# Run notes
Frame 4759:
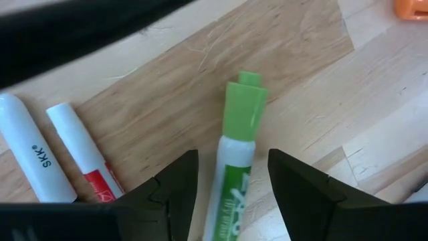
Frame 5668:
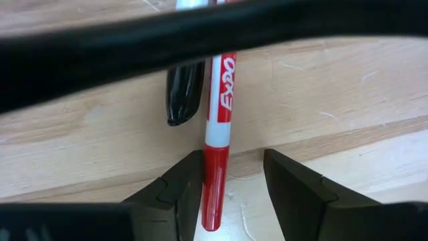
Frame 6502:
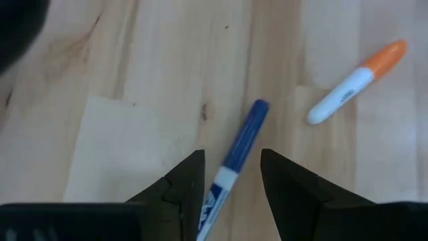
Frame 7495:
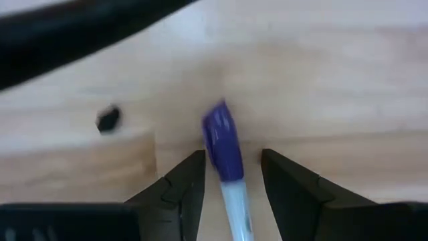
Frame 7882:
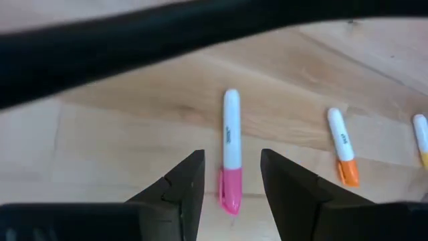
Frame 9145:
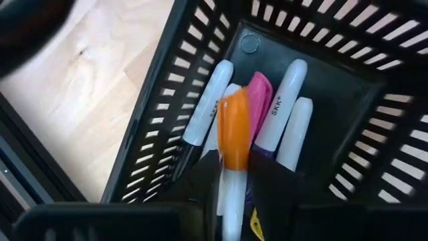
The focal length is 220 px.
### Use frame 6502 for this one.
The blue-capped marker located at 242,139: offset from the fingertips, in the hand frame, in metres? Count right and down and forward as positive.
+0.01, +0.00, +0.02

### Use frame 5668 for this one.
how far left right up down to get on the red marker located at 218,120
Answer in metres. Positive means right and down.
-0.01, -0.03

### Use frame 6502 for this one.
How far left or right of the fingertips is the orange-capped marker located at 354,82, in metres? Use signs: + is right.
+0.08

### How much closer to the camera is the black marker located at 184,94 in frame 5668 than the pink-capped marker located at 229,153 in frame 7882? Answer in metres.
0.06

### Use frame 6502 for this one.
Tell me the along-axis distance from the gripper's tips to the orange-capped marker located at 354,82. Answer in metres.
0.04

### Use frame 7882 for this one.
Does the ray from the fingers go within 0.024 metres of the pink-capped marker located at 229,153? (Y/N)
Y.

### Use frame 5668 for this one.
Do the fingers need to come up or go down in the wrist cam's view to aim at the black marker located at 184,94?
up

